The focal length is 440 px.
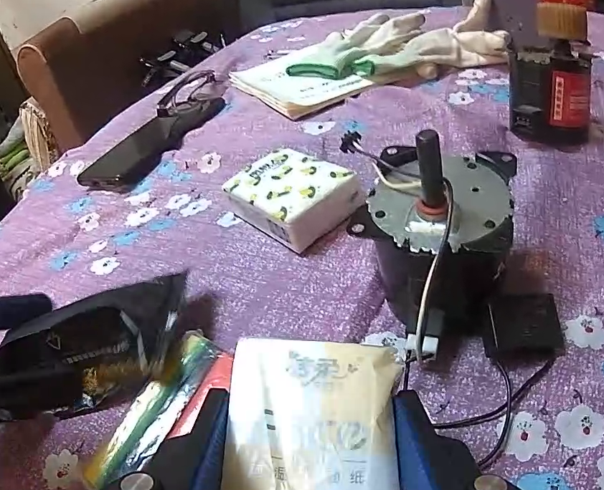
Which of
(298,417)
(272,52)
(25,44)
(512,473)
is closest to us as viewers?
(298,417)

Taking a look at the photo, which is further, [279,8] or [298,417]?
[279,8]

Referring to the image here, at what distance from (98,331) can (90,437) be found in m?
0.05

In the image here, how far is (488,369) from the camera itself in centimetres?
15.7

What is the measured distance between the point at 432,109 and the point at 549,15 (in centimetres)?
10.9

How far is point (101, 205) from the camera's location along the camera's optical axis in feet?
1.16

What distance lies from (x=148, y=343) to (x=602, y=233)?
22.9 centimetres

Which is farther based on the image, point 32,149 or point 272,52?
point 32,149

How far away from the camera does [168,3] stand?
1.44 m

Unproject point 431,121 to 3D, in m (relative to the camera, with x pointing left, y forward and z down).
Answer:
(-0.089, 0.290, -0.088)

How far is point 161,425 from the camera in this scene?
0.513 ft

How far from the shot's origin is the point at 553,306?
156 millimetres

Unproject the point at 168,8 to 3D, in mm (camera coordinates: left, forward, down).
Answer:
(498, 1442, -906)

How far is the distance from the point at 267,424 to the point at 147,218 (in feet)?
0.82

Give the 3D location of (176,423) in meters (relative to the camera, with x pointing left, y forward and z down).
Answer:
(0.049, 0.155, 0.068)

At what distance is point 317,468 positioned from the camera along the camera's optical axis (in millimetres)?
95

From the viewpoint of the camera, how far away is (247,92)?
458 mm

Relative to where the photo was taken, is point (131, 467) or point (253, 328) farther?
point (253, 328)

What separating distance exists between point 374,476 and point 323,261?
0.469ft

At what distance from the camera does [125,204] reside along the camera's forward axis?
33.1 cm

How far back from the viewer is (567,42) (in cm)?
22.2

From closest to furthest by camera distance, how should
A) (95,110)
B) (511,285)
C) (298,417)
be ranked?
(298,417)
(511,285)
(95,110)

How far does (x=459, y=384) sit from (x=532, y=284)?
0.06 meters
